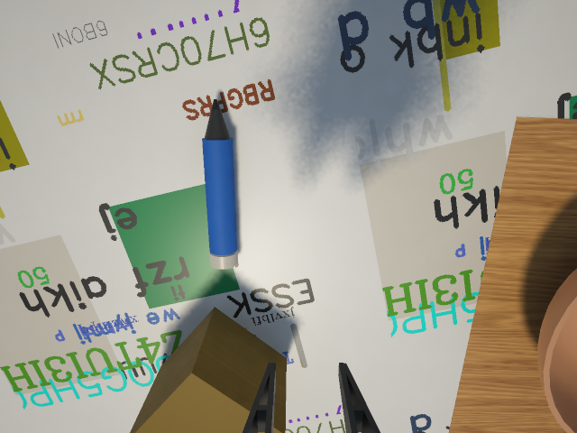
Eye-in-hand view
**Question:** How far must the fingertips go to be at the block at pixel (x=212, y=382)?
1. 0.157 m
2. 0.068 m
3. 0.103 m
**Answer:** 2. 0.068 m

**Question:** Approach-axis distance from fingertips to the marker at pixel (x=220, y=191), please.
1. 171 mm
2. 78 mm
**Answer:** 2. 78 mm

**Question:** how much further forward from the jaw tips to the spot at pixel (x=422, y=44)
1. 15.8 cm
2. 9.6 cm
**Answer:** 2. 9.6 cm

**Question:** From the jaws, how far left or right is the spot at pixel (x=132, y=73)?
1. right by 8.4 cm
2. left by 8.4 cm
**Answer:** 2. left by 8.4 cm

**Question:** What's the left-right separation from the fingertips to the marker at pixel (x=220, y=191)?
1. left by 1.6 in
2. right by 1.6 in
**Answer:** 1. left by 1.6 in

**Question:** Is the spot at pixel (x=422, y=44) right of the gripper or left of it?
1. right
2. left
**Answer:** 1. right

